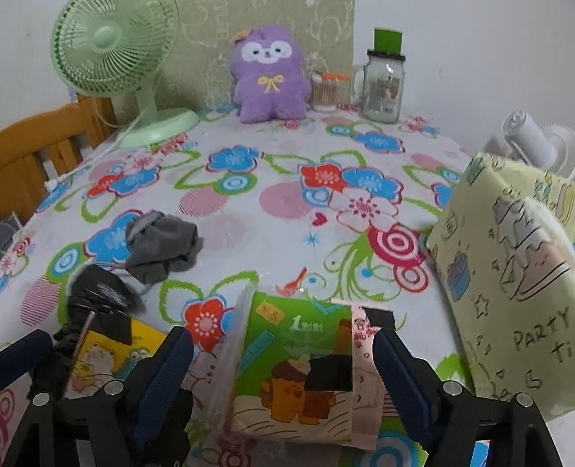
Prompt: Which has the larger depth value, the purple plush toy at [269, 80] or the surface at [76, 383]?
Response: the purple plush toy at [269, 80]

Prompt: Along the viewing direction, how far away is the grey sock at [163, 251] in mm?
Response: 187 millimetres

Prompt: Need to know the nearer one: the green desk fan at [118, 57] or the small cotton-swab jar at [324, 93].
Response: the green desk fan

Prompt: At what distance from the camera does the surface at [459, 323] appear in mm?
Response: 152 millimetres

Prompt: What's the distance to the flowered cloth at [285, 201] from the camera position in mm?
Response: 272 millimetres

